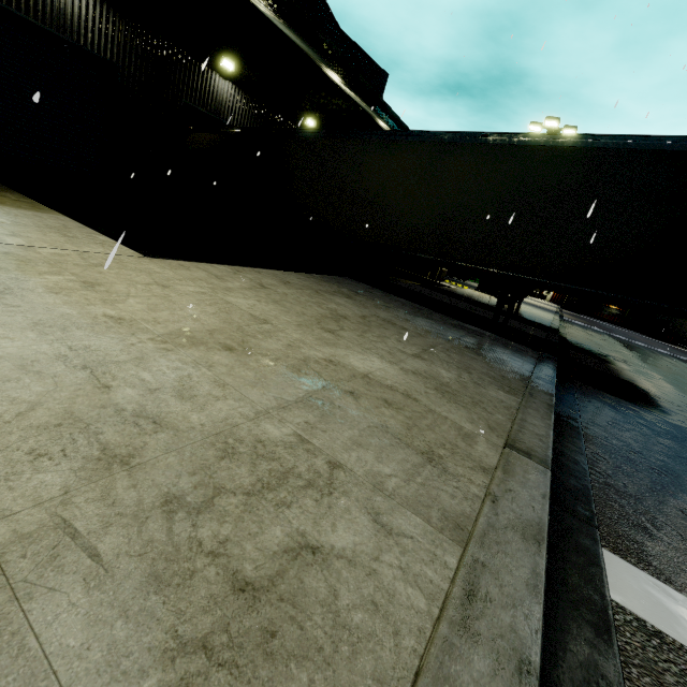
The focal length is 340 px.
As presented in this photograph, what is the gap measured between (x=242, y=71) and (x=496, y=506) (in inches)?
668

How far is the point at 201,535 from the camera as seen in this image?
4.09 ft

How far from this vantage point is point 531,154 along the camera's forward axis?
22.7 feet

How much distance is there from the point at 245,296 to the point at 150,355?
7.32ft

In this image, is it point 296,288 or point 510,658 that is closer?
point 510,658

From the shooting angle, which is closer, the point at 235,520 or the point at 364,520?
the point at 235,520

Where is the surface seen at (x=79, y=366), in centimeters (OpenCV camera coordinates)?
(-152, 13, 199)

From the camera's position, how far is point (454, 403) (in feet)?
10.3

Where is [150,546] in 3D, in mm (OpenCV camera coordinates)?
(-647, 683, 1153)

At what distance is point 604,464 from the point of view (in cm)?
352

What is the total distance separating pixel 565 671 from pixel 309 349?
2.64 metres

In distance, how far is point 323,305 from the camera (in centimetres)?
533

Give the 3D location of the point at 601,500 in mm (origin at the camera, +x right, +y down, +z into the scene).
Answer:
(2124, 1294, 2826)

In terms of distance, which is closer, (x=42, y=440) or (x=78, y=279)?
(x=42, y=440)

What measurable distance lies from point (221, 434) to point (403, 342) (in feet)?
10.5

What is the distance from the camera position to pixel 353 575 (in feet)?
4.17

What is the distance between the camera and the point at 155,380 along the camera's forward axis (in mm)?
2076

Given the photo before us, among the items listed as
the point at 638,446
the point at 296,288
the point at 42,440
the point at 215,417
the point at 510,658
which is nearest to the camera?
the point at 510,658

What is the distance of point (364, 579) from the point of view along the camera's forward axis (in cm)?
127

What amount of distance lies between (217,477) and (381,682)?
3.07ft

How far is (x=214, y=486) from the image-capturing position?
1464 millimetres

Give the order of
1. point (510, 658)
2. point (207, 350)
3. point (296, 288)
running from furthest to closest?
point (296, 288)
point (207, 350)
point (510, 658)

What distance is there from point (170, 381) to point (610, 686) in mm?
2522
